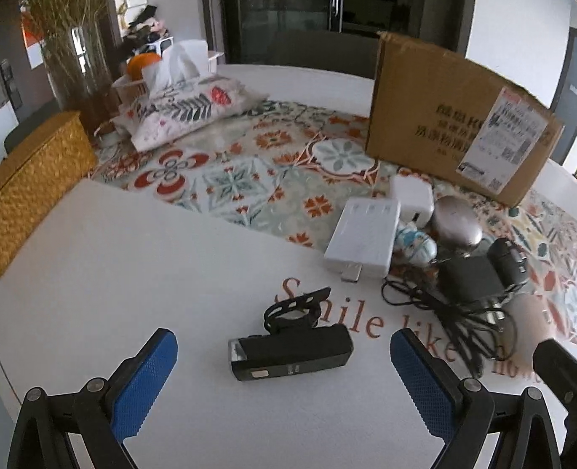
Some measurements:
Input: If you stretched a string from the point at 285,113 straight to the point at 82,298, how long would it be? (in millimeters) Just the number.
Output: 370
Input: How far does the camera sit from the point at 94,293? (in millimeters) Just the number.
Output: 180
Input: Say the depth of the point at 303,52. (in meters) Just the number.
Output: 0.629
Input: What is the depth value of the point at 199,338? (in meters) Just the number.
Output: 0.162
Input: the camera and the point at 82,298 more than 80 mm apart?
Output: yes
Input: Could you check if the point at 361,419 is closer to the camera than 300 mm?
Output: yes
